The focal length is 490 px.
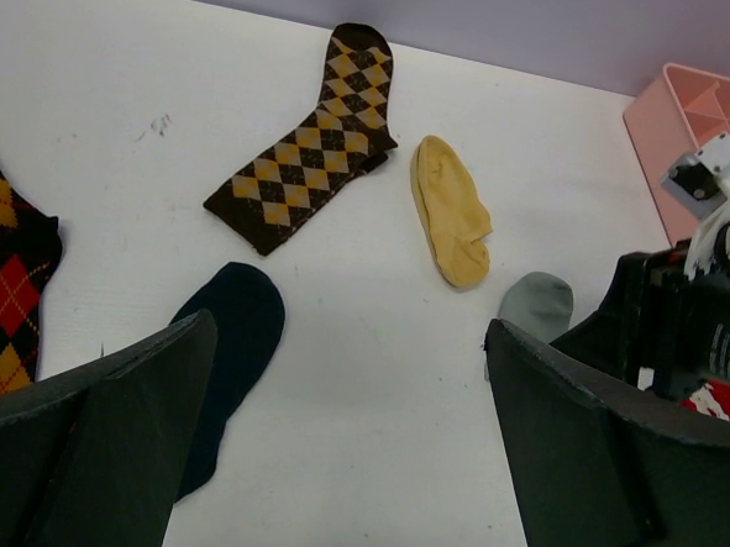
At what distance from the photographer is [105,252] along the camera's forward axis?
15.25 inches

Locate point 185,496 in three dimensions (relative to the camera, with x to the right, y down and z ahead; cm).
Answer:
(-12.7, 15.8, 34.2)

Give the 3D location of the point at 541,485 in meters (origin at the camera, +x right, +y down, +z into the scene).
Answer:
(0.037, 0.045, 0.102)

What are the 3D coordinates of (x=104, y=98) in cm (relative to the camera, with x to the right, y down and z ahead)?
(-23.9, -16.1, 43.9)

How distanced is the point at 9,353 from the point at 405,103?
449 millimetres

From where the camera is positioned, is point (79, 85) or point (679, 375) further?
point (79, 85)

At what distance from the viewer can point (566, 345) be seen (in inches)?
14.06

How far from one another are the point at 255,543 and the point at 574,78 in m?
0.69

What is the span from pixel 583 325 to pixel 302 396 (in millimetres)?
223

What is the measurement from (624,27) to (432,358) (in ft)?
1.65

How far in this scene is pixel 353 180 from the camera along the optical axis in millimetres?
494

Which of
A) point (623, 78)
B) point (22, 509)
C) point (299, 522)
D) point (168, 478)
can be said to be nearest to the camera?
point (22, 509)

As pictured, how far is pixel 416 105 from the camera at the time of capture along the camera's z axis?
1.850ft

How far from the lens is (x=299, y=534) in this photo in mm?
355

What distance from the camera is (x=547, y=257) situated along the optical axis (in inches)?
21.25

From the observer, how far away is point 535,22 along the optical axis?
58.6 cm

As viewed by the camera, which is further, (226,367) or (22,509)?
(226,367)

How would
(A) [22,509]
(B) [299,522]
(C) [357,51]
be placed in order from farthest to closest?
(C) [357,51] > (B) [299,522] > (A) [22,509]

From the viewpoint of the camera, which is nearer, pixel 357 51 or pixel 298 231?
pixel 298 231

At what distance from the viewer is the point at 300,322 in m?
0.42

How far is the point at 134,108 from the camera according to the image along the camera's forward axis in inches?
17.50

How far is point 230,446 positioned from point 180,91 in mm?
333

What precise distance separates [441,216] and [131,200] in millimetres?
289
